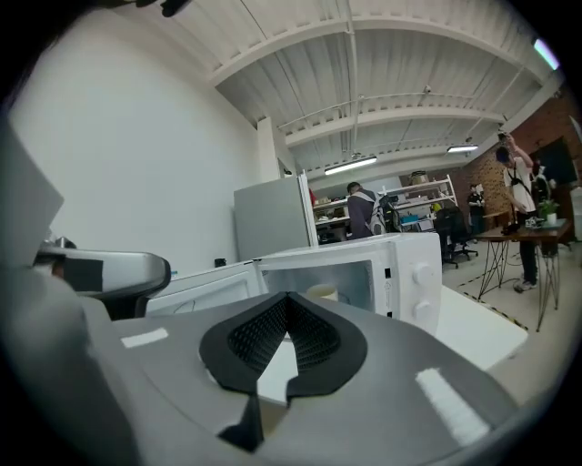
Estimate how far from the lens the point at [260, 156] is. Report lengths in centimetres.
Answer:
The depth is 158.0 cm.
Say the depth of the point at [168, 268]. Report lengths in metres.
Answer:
The camera is 0.080 m from the point at [168, 268].
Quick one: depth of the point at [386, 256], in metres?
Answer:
I'd say 0.232 m.
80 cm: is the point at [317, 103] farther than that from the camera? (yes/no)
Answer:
yes
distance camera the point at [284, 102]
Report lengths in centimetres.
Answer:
It's roughly 142.1 cm from the lens.
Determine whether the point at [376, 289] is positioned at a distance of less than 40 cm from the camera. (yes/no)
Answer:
yes
